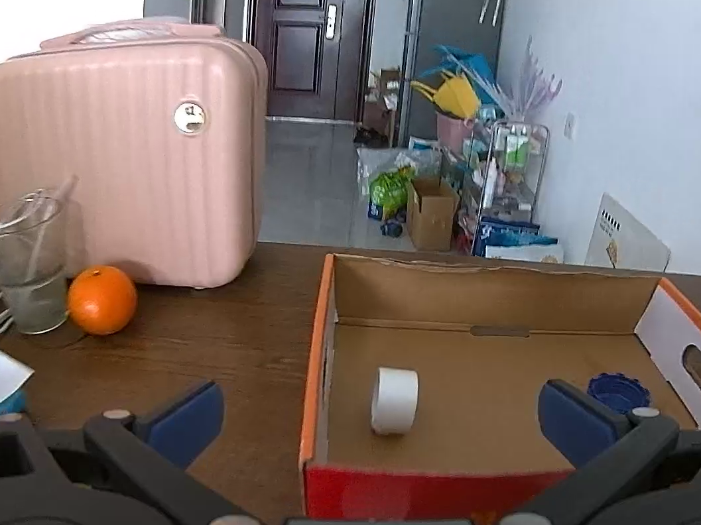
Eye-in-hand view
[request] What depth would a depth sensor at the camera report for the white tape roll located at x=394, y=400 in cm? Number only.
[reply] 30.9
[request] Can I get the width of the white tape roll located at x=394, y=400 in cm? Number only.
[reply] 2.9
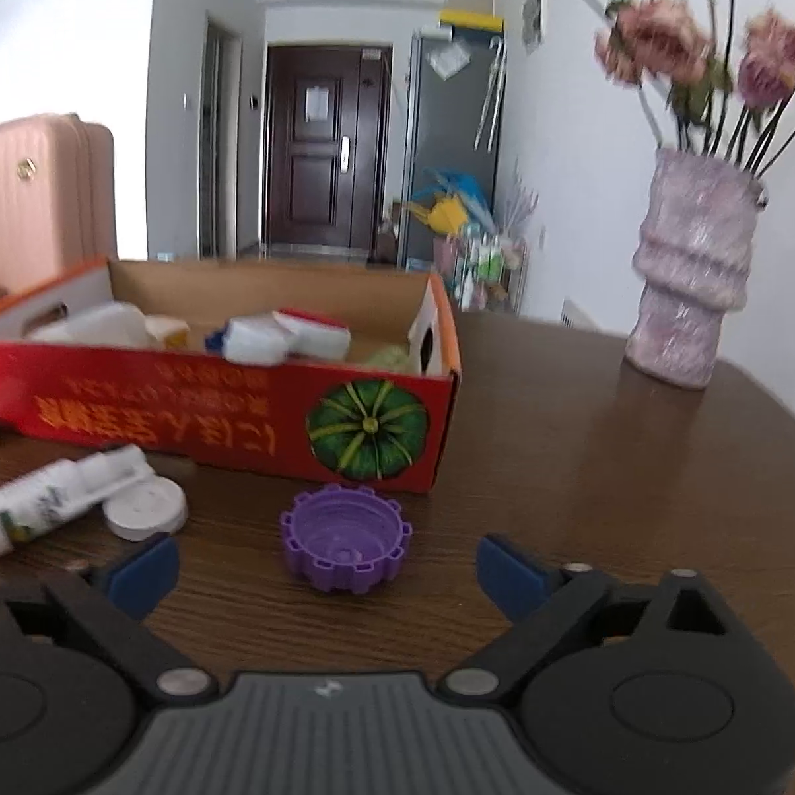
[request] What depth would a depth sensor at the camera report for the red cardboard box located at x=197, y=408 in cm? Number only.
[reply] 24.6
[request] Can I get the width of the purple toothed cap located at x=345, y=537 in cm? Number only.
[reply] 5.3
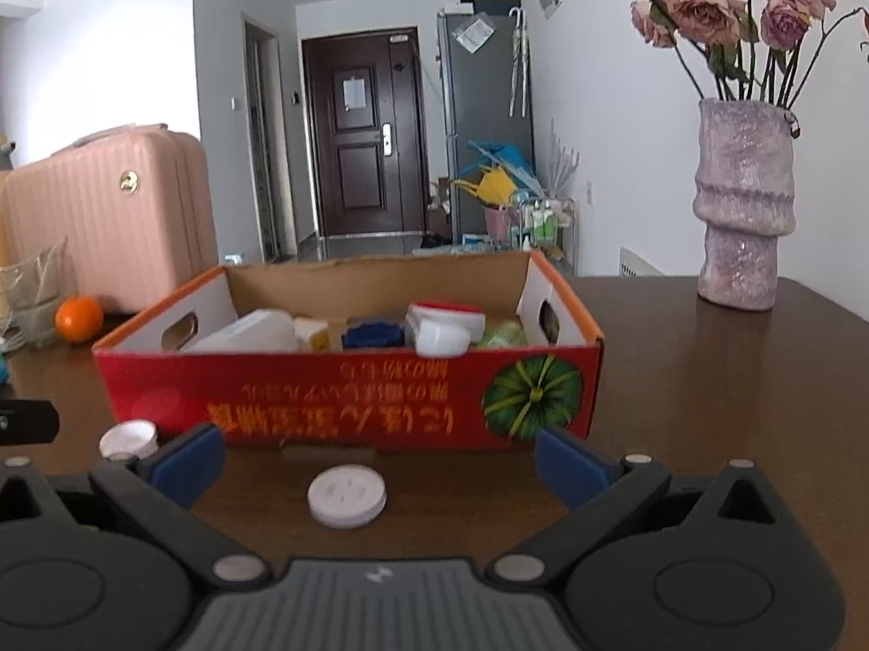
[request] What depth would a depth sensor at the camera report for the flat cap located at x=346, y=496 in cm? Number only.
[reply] 23.6
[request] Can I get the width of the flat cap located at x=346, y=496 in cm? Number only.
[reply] 4.2
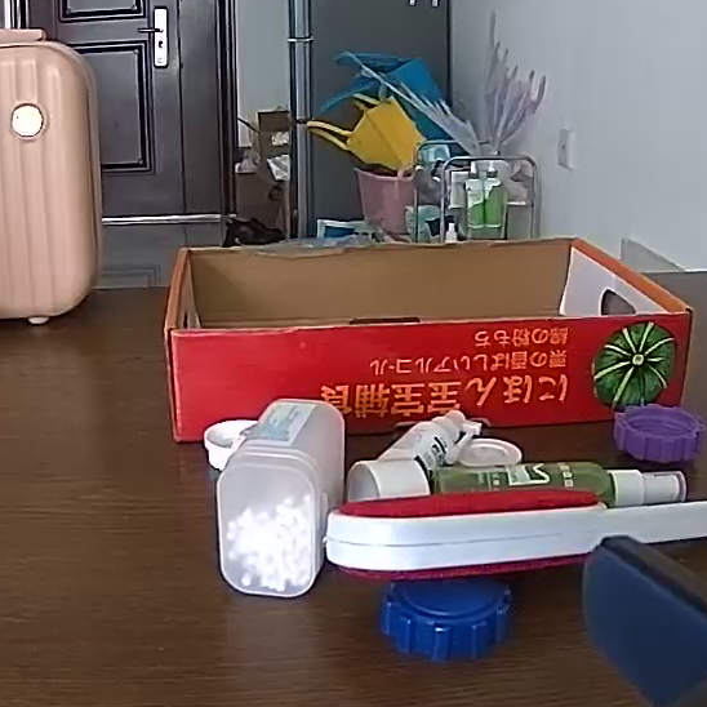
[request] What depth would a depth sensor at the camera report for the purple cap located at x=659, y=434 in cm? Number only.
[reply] 52.5
